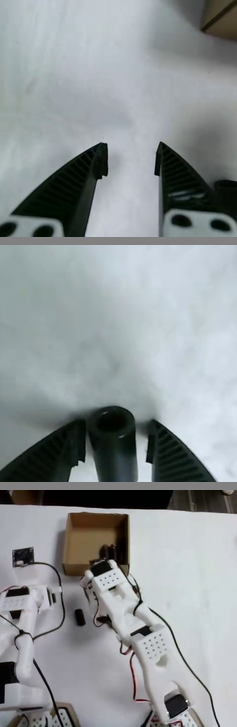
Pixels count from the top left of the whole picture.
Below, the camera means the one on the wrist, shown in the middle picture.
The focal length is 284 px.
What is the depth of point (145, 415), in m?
0.119
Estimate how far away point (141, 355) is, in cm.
10.1
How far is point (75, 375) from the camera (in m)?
0.106
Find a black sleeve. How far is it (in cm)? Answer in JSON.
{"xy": [113, 457], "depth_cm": 11.9}
